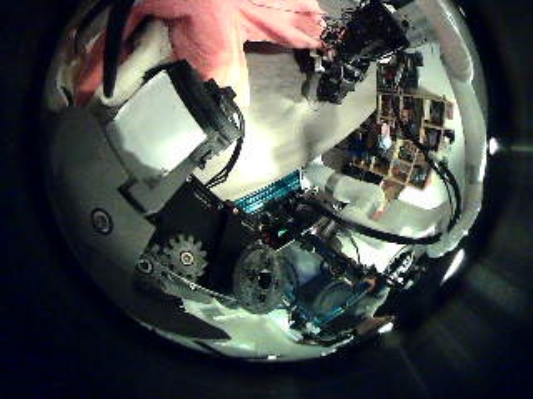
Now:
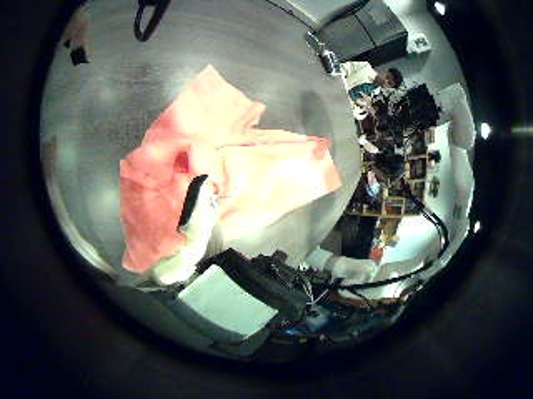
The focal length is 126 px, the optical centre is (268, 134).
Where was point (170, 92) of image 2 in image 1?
out of view
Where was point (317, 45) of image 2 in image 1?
out of view
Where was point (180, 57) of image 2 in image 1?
out of view
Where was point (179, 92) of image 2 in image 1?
out of view
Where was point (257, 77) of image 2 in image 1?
out of view
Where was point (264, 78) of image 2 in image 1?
out of view
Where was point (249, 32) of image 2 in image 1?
out of view
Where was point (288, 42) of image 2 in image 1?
out of view
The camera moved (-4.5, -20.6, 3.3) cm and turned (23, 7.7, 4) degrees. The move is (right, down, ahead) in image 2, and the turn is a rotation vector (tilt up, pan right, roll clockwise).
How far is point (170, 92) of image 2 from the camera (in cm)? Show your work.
In image 1: out of view, so can't triangulate
Depth by eye ~ 19.1 cm
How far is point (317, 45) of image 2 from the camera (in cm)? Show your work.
In image 1: out of view, so can't triangulate
Depth by eye ~ 61.6 cm
